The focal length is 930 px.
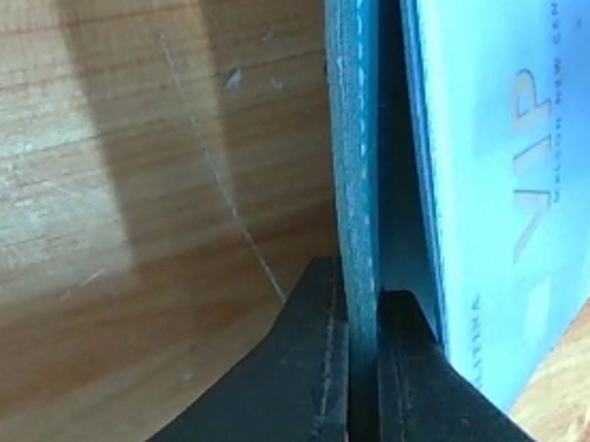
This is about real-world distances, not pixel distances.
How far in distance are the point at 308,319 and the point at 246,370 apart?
1.9 cm

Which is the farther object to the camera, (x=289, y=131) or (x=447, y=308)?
(x=289, y=131)

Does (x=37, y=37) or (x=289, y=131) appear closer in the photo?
(x=37, y=37)

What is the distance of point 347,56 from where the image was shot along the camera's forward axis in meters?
0.099

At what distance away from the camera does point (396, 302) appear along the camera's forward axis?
12.6 cm

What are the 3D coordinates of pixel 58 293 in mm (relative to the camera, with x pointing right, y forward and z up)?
(-31, 124, -9)

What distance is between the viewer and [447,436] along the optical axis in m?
0.086

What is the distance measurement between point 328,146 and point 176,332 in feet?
0.123

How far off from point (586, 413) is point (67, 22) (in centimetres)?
13.5

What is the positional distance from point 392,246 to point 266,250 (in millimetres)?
30

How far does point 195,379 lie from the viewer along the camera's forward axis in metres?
0.137

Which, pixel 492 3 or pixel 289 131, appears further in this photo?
pixel 289 131

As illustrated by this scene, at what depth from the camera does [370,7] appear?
99 millimetres

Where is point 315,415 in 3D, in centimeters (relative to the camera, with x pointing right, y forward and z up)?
(0.2, 9.2, -1.9)

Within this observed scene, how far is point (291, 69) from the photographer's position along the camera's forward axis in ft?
0.461

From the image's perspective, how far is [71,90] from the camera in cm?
12.2

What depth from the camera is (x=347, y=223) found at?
0.107 meters

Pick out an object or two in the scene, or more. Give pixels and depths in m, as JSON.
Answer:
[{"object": "pale credit card marked VIP", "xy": [511, 77], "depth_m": 0.116}]
